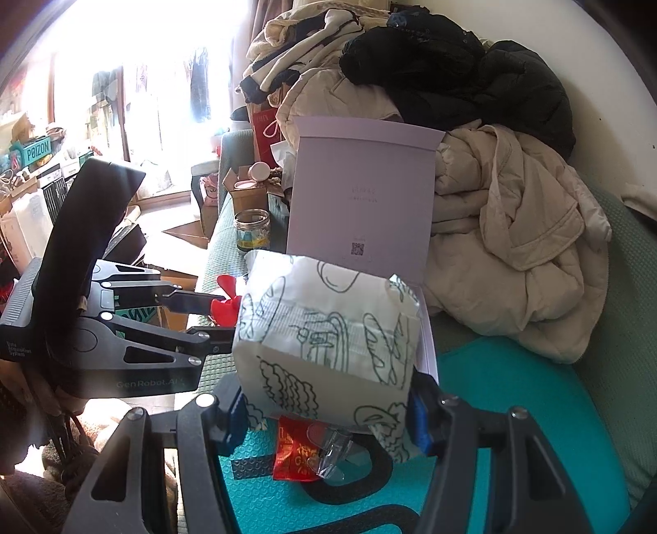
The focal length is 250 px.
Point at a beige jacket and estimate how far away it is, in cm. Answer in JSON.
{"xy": [516, 264], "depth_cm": 33.0}
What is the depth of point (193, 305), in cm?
17.9
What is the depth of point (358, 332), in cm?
8.5
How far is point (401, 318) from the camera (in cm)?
9.0
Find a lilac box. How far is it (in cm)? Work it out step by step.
Location: (366, 175)
Edges: (287, 246), (427, 250)
Apparent size = √((427 − 287)² + (250 − 246)²) = 140 px
True size ≈ 22.5 cm
Distance = focal length × true size ÷ apparent size = 250 × 22.5 ÷ 140 = 40.2 cm
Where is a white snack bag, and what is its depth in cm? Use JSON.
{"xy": [325, 345], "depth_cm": 8.2}
